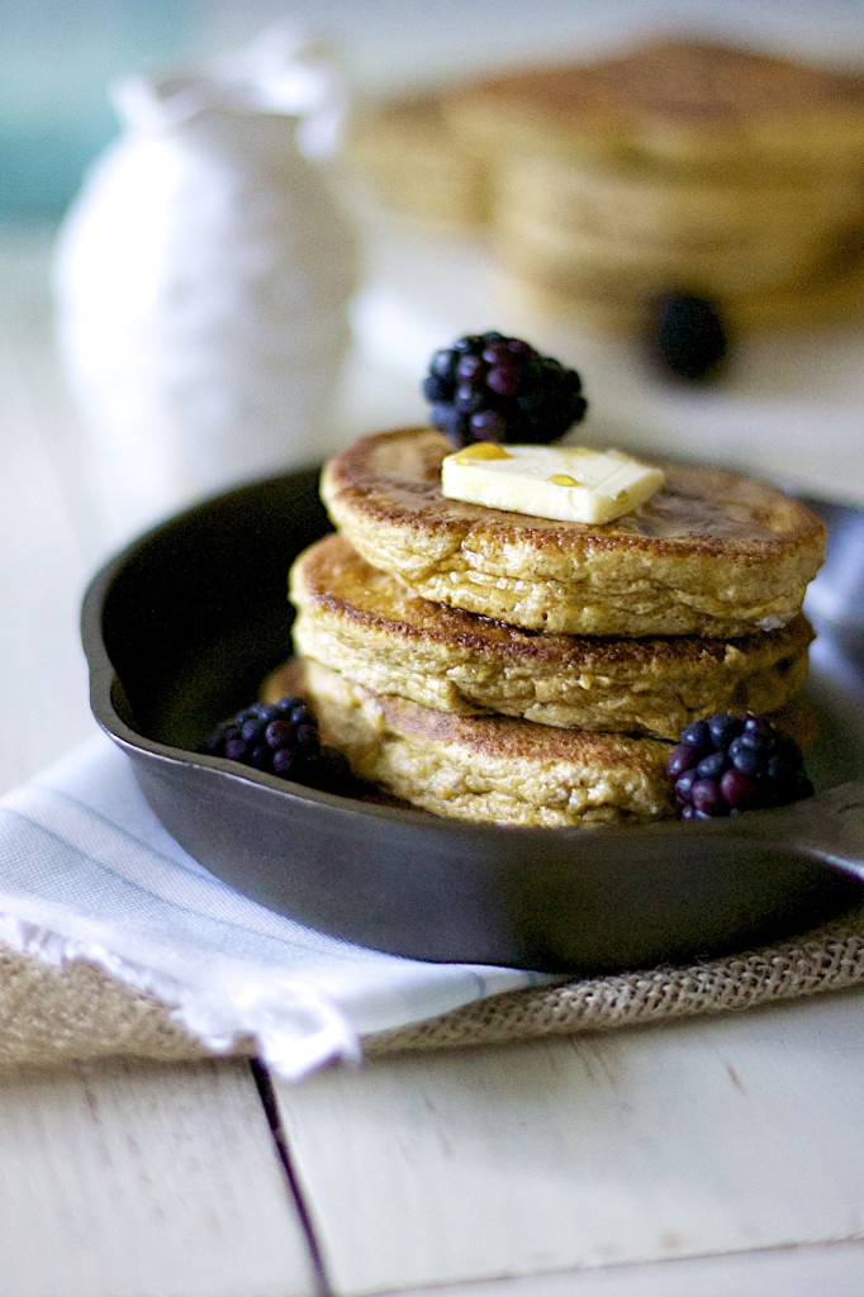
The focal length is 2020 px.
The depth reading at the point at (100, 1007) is 31.0 cm.
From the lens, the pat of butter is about 34.2 cm away.
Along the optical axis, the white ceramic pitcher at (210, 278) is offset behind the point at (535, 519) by 16.8 cm.
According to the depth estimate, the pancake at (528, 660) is 33.5 cm from the camera.
